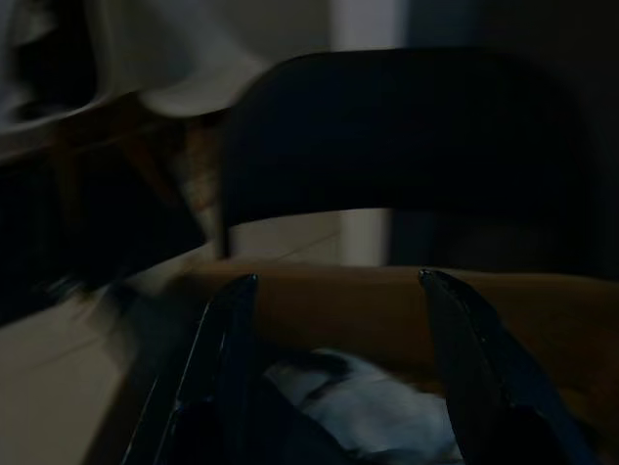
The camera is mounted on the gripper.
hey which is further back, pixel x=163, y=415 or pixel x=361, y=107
pixel x=361, y=107

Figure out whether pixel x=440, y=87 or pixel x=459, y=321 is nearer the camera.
pixel x=459, y=321

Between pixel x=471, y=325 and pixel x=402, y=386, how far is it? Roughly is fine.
0.32 m

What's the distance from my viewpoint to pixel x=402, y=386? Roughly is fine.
0.38 m

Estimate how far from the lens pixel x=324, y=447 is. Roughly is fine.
0.31 m

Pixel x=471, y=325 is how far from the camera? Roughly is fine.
0.08 m

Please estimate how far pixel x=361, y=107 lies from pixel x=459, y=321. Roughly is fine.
0.39 m

